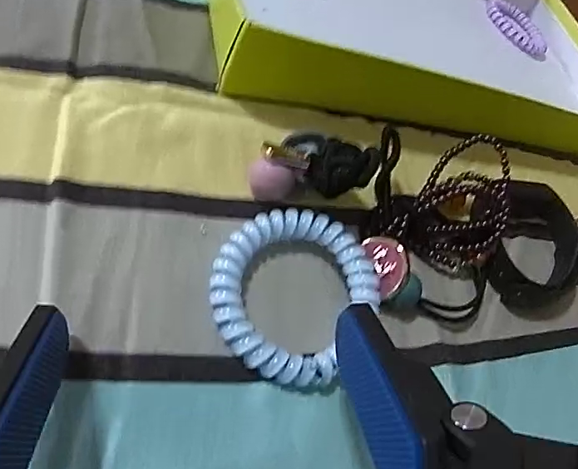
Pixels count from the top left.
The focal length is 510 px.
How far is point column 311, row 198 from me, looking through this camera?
around 17.7 centimeters
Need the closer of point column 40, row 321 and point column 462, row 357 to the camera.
point column 40, row 321
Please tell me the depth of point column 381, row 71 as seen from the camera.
around 18.4 centimeters
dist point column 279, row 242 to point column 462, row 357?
around 7.8 centimeters
